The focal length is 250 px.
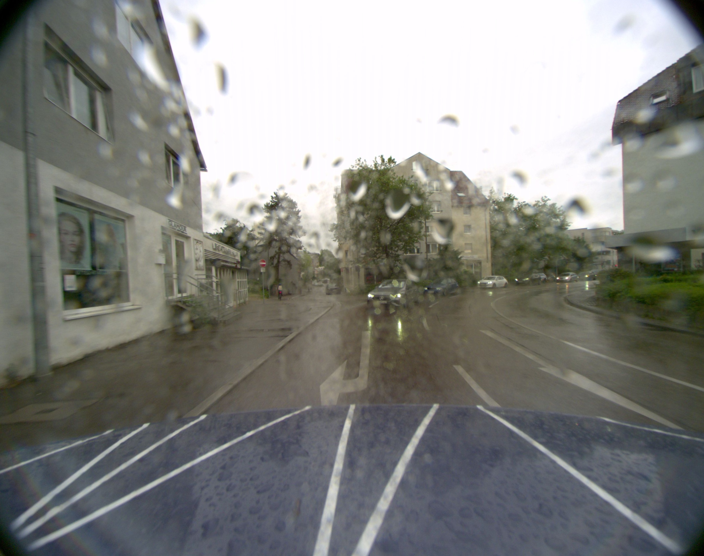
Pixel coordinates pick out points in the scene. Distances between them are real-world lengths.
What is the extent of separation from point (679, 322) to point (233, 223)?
152 ft

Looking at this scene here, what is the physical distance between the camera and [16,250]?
3829 mm

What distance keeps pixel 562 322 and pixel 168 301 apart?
14.1m

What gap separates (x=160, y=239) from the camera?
8.11m

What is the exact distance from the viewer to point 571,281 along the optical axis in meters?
38.1

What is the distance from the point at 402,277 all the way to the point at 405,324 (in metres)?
17.8

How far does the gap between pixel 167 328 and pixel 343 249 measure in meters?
30.1

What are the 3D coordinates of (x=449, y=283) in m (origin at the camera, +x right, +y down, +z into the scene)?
(8.64, 0.25, 22.28)

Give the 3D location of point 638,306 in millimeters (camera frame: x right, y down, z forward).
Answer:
(10416, 954, 9033)

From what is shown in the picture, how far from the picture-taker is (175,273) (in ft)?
28.5

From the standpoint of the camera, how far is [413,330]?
308 inches

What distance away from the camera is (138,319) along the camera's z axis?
6546 mm

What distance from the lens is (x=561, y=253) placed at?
39.9 meters

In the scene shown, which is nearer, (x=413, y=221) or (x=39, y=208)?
(x=39, y=208)

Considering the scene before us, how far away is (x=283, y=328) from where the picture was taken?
8124mm

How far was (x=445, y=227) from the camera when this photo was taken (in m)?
32.0

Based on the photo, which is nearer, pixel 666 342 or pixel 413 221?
pixel 666 342

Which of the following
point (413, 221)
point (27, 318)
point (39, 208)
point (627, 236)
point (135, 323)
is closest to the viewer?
point (27, 318)

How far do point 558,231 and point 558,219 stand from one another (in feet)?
6.97

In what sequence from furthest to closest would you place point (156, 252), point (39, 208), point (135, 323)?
point (156, 252), point (135, 323), point (39, 208)

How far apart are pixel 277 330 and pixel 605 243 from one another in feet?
60.2

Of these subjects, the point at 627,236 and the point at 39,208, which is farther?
the point at 627,236

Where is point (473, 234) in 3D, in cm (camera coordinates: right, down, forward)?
(1720, -660, 3529)
